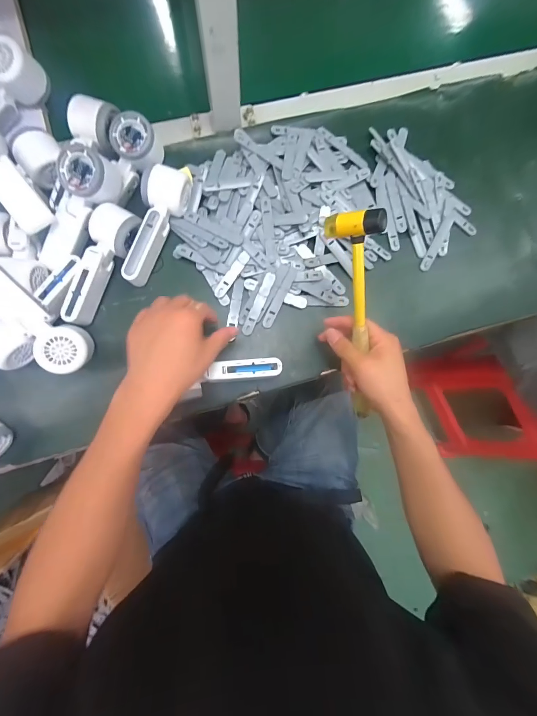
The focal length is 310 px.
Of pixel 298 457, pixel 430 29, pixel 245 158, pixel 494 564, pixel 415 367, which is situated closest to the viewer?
pixel 494 564

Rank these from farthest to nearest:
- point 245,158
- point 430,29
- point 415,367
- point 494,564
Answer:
point 430,29 > point 415,367 > point 245,158 > point 494,564

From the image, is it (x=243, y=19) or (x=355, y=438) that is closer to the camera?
(x=355, y=438)

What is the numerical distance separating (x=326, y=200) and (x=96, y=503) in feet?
1.58

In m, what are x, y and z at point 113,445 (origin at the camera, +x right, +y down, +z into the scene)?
(-0.141, 0.080, 0.287)

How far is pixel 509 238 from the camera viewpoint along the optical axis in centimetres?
51.2

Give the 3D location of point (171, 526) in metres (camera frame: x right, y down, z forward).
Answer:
(-0.167, 0.290, 0.542)

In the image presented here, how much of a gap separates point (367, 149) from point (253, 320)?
0.34m

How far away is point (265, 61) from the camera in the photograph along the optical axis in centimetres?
126.4

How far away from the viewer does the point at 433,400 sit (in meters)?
1.10

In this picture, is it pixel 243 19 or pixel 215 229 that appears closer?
pixel 215 229

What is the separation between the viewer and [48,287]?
412 millimetres

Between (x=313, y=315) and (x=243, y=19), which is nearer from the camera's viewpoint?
(x=313, y=315)

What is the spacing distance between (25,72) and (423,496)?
0.76 meters

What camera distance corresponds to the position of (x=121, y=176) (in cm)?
43.5

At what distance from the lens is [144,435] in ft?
0.98

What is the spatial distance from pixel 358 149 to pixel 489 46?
4.967 ft

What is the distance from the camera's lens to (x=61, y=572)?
0.901 feet

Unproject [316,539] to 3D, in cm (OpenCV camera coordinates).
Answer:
(7.2, 27.2, 47.2)

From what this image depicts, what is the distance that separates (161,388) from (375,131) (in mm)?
505

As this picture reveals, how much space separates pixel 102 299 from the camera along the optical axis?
445 millimetres

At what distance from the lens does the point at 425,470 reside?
37.6cm

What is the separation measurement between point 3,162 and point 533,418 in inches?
44.98
